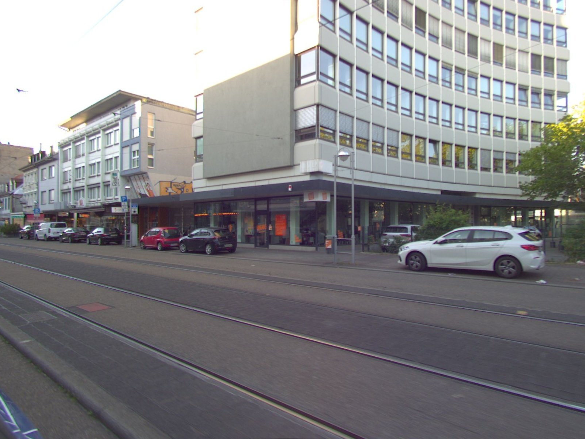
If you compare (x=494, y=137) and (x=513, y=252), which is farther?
(x=494, y=137)

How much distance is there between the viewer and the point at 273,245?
22.5 metres

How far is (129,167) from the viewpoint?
114 ft

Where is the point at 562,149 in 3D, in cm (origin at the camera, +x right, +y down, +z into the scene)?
(1693, -429, 2304)

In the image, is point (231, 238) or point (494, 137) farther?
point (494, 137)

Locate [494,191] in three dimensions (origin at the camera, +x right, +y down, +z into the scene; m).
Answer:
(18.16, -2.43, 33.00)

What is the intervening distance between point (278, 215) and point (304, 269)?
1419 centimetres

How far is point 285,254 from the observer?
64.9 feet

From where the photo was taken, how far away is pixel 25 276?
33.9 ft

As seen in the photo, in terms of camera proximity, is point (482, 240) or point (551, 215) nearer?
point (482, 240)

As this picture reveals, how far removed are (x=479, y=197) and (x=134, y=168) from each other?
1240 inches

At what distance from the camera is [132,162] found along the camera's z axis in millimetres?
34784

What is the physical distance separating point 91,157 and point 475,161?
4047 cm

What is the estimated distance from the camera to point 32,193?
185ft

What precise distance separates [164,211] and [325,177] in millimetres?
20206

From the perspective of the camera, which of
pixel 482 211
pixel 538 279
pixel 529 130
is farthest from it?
pixel 529 130

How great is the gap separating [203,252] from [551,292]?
1612cm

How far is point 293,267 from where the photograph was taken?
13.9 metres

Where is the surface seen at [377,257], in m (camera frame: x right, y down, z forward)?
(3.92, 1.70, 16.83)

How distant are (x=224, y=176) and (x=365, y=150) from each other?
31.9 feet

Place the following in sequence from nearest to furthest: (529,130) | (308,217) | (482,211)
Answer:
(308,217)
(482,211)
(529,130)

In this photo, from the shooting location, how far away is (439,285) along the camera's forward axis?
31.1ft

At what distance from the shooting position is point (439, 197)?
26.6m
